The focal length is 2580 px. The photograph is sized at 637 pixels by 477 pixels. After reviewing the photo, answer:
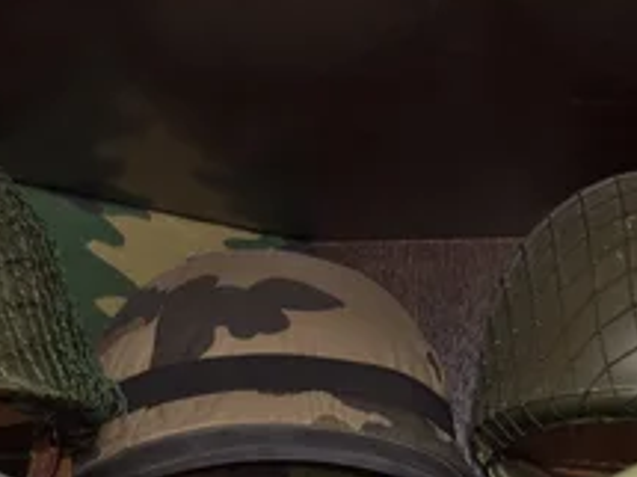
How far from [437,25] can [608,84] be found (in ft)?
0.53

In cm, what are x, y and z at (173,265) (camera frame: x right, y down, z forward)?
(-13, 2, 227)

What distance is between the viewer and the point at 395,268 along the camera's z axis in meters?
2.33

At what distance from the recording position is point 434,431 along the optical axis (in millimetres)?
1932

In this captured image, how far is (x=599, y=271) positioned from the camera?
1.82 metres

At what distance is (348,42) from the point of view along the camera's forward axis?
1936mm

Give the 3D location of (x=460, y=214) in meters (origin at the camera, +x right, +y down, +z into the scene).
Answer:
(0.12, -0.02, 2.26)

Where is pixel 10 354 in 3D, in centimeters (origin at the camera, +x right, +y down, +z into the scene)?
(-21, 8, 174)

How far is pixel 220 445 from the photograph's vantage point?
1847 mm

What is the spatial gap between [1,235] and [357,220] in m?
0.55

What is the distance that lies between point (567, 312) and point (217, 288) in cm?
30

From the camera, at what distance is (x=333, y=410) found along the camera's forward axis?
1.88 m

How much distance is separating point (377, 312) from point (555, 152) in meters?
0.23

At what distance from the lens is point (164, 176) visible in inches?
86.8

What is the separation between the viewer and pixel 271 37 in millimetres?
1928

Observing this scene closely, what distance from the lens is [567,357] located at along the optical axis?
1795 millimetres

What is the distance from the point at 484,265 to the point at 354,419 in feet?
1.46

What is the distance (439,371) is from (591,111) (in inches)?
9.3
